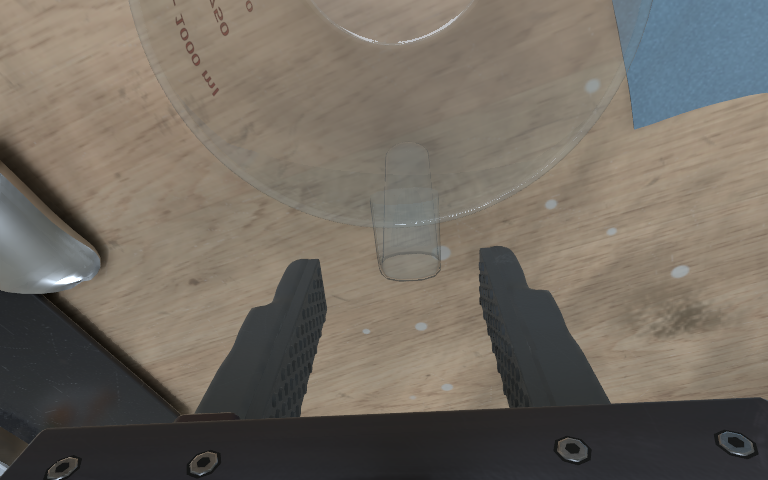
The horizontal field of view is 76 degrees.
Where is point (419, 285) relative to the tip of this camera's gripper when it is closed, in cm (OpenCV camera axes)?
(2.1, 2.1, 20.4)

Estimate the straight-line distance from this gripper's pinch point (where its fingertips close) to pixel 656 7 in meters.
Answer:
0.199

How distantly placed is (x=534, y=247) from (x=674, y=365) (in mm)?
190

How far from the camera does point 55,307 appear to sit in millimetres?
369

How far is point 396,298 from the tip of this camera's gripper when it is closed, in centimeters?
21.5

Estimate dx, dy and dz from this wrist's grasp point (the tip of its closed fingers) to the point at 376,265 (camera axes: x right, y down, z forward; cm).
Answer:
(-1.1, 0.5, 19.2)

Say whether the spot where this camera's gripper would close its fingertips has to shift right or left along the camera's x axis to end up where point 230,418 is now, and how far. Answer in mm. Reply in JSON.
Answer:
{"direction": "left", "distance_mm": 34}

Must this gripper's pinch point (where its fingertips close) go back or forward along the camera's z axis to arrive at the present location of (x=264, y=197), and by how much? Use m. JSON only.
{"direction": "forward", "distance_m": 0.158}

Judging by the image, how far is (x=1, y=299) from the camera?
360 millimetres

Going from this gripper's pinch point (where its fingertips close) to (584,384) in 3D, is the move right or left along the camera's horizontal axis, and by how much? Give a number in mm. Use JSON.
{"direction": "right", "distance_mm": 33}

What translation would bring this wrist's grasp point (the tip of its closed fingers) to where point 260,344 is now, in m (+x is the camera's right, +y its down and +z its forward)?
(-0.035, 0.012, -0.046)

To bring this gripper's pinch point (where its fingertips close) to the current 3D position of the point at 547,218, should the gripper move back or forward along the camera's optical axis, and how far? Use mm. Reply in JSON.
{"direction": "forward", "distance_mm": 164}

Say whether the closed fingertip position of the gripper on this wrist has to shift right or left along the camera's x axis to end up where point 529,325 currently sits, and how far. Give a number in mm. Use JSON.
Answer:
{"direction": "right", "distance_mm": 28}

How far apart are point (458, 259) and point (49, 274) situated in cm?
29.3

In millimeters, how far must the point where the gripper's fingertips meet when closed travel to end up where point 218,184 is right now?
195

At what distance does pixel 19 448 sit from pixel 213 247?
1.159 ft

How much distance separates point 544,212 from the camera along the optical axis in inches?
12.75

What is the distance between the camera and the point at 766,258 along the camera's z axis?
344mm

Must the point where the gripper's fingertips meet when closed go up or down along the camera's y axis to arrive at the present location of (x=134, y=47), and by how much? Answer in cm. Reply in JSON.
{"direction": "up", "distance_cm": 11.5}

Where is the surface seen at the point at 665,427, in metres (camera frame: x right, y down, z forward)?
(0.039, 0.026, 0.068)
